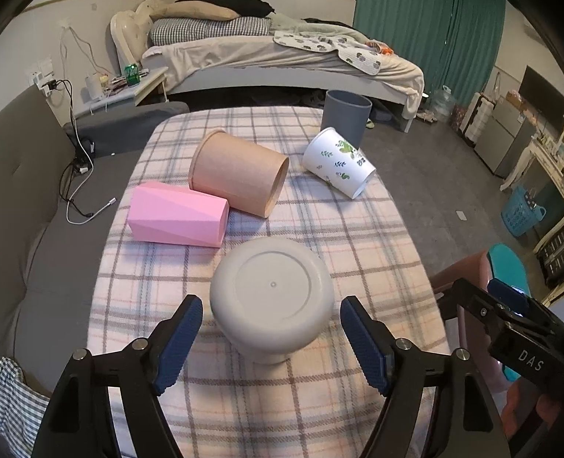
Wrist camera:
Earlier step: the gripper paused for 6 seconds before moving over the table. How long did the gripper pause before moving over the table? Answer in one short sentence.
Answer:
The gripper paused for 6 seconds.
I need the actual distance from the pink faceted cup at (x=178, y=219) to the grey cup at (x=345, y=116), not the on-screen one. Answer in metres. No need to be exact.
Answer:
0.26 m
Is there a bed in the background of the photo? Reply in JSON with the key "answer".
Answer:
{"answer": "yes"}
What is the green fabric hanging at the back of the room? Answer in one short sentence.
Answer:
It is a curtain.
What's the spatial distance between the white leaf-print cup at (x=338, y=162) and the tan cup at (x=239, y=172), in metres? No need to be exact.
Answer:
0.12 m
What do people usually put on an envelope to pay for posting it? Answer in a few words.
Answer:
A postage stamp
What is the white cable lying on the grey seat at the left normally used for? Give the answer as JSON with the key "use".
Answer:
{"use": "carrying power or data to a device"}
